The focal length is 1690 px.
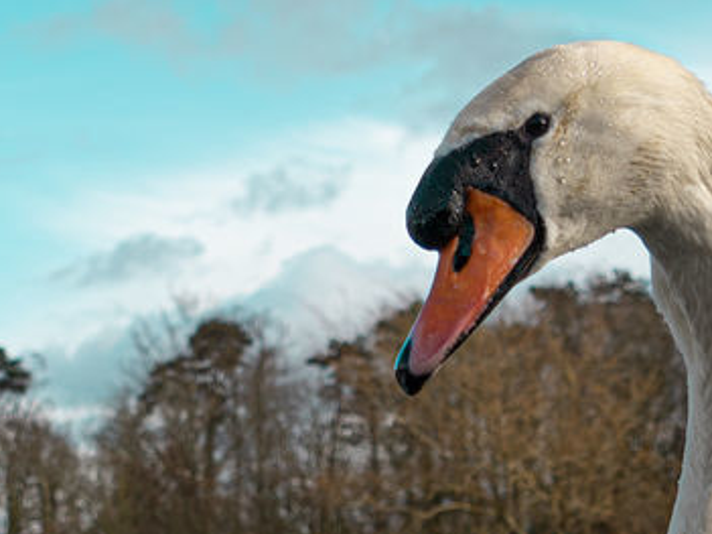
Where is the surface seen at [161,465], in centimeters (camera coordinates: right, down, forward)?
(-240, 244, 2060)

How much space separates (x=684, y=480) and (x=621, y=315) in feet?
102

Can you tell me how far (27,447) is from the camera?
70.7ft

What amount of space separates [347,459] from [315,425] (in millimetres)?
1202

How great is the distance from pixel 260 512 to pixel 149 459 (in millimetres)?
1536

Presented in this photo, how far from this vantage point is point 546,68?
230 centimetres

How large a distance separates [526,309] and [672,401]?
421 centimetres

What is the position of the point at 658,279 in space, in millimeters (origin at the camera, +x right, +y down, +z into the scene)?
(431, 17, 2475)

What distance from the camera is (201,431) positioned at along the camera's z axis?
22.5 m

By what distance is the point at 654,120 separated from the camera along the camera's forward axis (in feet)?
7.58

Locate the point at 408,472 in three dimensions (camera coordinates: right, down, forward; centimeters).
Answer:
(70, 279, 2318)

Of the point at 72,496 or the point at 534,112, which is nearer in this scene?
the point at 534,112

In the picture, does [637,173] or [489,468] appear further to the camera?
[489,468]

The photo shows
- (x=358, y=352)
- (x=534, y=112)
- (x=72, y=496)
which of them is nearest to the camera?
(x=534, y=112)

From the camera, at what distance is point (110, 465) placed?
67.2 ft

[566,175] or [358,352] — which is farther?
[358,352]

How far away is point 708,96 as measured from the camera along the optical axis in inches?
93.0

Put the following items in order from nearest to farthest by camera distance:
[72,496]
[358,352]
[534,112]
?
1. [534,112]
2. [72,496]
3. [358,352]

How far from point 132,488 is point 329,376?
8601mm

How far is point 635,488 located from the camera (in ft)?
75.2

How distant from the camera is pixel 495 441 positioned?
74.0ft

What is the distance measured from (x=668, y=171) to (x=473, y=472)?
2066 centimetres

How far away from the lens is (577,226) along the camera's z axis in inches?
91.7
